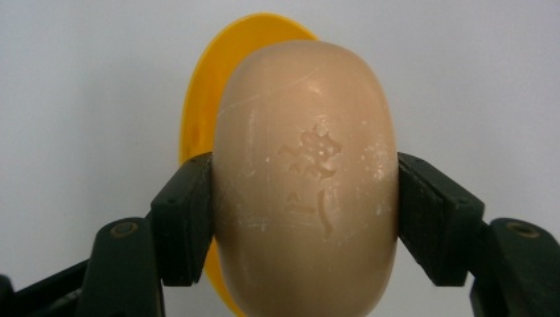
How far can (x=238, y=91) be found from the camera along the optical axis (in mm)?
79

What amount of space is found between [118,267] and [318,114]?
5.5 centimetres

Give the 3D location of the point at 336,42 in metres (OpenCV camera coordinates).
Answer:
(0.035, -0.072, 0.179)

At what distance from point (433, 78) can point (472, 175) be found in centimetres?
6.5

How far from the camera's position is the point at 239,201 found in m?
0.074

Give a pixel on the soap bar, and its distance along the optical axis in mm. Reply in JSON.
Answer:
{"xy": [307, 178], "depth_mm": 70}

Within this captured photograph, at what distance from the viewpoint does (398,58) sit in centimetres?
18.1

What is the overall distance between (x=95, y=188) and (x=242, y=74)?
124 mm

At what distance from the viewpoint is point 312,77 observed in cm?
7.7

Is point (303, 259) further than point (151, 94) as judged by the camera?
No

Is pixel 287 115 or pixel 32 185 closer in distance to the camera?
pixel 287 115

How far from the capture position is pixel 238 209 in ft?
0.245

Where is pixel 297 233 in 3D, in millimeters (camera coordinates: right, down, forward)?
(4, 18, 70)

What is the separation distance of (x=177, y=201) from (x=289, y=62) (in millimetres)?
47

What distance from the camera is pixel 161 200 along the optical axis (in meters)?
0.067

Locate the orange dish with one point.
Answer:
(198, 124)

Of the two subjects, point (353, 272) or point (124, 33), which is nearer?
point (353, 272)

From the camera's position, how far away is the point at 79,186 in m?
0.156

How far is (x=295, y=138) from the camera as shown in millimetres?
72
